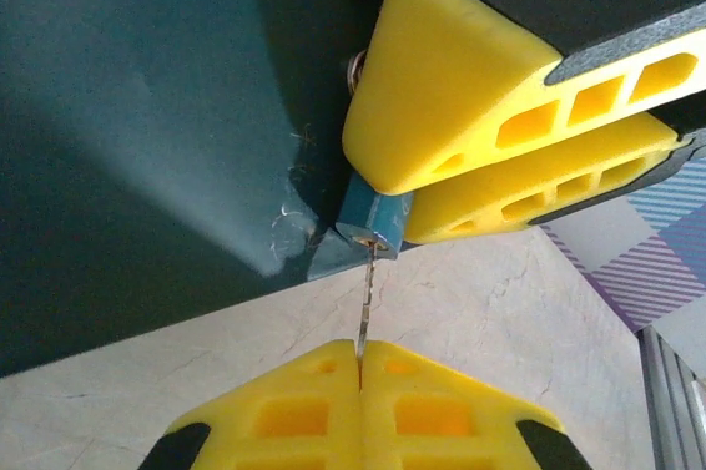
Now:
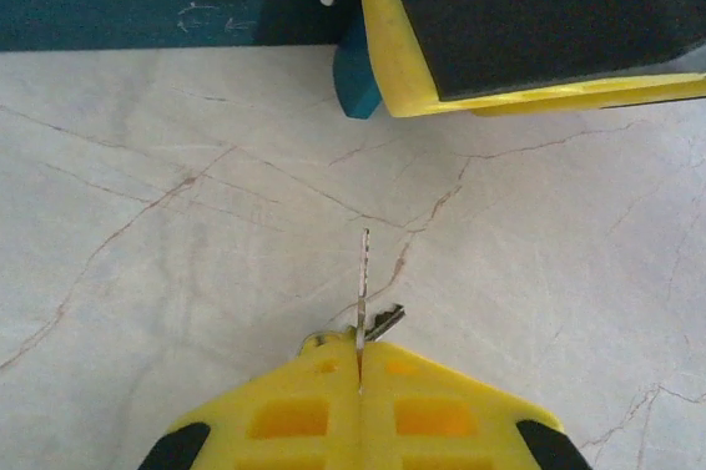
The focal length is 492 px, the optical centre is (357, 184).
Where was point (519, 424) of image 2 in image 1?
on the gripper
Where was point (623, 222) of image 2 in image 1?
hidden
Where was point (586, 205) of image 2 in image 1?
hidden
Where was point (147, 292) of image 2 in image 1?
out of view
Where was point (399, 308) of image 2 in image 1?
out of view
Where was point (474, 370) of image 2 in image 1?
out of view
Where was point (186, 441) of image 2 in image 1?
on the gripper
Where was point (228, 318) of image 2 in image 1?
out of view
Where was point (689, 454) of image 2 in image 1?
out of view
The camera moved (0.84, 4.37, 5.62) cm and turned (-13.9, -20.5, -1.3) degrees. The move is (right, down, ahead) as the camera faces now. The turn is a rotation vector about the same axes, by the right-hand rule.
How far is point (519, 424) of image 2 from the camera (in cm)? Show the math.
Match in image 1: it moves with the camera, so can't triangulate
Depth ≈ 6.3 cm
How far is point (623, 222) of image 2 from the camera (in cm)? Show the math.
Match in image 1: hidden, so can't triangulate
Depth ≈ 16.7 cm
